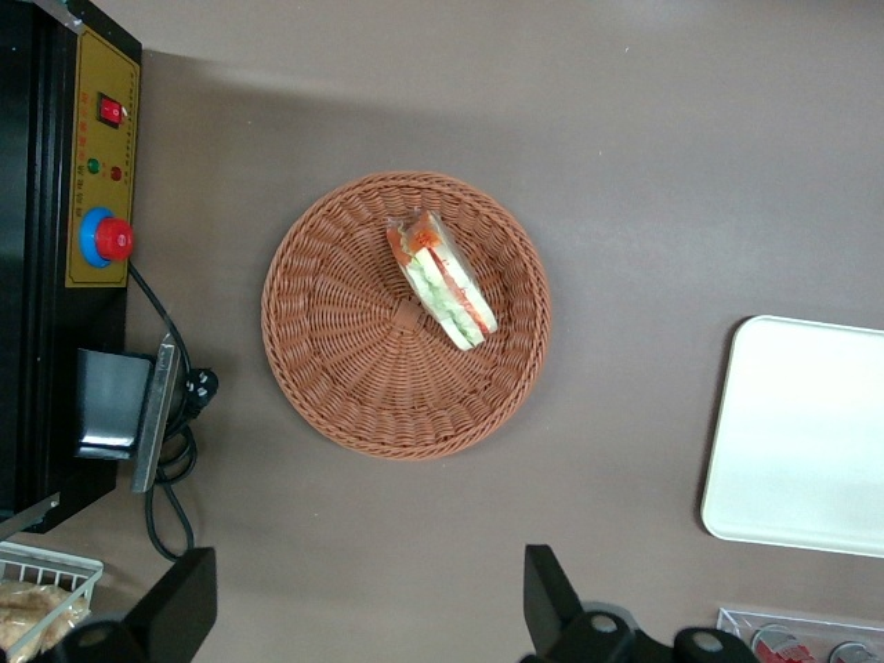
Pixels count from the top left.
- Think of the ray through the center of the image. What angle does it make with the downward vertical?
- 5 degrees.
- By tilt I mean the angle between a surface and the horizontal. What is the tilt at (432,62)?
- 0 degrees.
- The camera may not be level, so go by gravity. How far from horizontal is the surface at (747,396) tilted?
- 0 degrees.
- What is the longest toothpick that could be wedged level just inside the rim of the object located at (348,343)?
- 27.3 cm.
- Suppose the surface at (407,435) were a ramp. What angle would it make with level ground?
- 47 degrees.
